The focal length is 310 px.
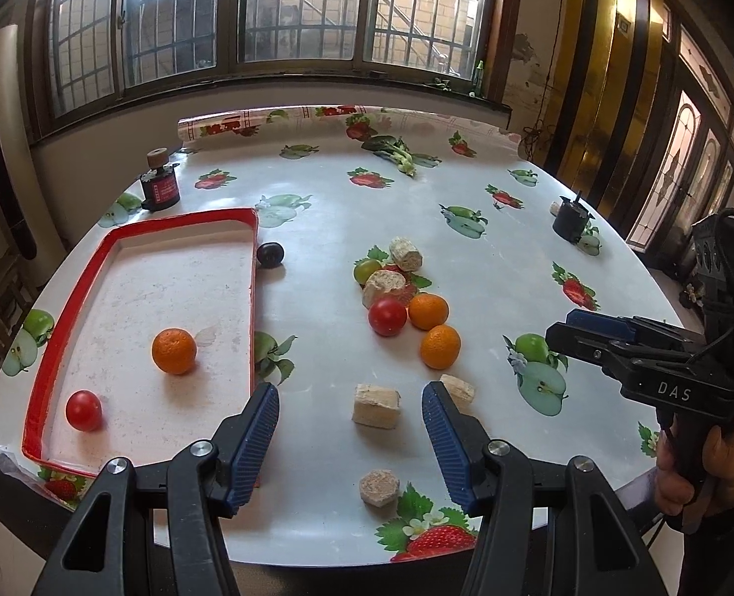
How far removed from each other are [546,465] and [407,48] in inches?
68.92

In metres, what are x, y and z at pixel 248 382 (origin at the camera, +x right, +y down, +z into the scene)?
(-0.089, 0.063, 0.212)

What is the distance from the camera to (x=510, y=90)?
116.5 centimetres

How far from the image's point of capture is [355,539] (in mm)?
142

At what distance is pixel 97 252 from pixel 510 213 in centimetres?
61.9

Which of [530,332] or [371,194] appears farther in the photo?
[371,194]

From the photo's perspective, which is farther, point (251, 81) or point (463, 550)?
point (251, 81)

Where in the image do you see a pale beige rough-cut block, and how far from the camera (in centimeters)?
(376, 405), 18.8 centimeters

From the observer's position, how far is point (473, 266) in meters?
0.352

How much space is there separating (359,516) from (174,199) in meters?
0.476

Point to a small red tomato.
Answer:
[84,410]

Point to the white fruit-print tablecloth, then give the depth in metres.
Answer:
(490,291), 0.325 metres

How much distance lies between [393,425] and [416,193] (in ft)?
1.246

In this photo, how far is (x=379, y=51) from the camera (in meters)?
1.176

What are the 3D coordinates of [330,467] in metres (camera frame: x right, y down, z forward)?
(-0.022, 0.111, 0.178)

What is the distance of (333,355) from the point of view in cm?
24.2

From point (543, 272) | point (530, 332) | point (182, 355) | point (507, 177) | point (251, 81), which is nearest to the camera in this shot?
point (182, 355)

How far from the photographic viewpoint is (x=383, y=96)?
1.192 metres

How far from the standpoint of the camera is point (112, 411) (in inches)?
6.55

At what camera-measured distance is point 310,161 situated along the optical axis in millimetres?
535
